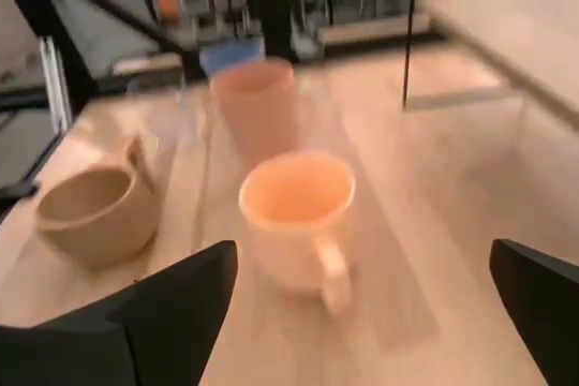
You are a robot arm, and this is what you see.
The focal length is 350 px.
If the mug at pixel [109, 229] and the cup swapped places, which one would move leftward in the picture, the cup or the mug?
the cup
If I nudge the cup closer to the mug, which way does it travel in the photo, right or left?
left
